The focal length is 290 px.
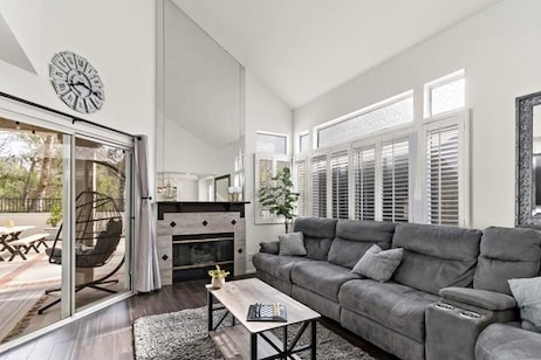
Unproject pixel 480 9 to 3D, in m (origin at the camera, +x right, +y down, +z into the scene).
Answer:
(1.90, -1.53, 2.81)

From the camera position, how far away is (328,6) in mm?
3372

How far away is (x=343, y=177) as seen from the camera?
441cm

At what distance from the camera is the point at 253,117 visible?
5.17 metres

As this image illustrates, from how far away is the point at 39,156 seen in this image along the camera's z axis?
8.90 ft

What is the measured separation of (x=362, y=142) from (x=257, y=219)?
2.15 m

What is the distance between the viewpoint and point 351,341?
2490 mm

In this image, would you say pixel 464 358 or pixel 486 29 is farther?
pixel 486 29

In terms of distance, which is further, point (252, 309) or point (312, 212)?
point (312, 212)

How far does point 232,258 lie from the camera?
4.71m

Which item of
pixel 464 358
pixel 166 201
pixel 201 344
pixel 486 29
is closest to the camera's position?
pixel 464 358

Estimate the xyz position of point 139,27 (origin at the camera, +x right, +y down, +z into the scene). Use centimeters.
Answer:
(-176, -203, 399)

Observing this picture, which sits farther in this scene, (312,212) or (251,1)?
(312,212)

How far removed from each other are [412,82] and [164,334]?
365 cm

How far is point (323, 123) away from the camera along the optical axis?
483 centimetres

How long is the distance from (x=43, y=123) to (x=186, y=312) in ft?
7.56

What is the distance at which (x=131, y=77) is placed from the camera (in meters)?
3.79

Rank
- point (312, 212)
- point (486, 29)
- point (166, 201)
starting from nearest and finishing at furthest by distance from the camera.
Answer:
point (486, 29) < point (166, 201) < point (312, 212)

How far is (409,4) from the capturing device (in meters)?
2.99

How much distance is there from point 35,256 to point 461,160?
4161mm

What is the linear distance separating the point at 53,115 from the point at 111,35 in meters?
1.34

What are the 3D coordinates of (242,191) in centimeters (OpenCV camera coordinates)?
(-48, 21, 497)

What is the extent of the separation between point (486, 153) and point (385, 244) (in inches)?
50.6
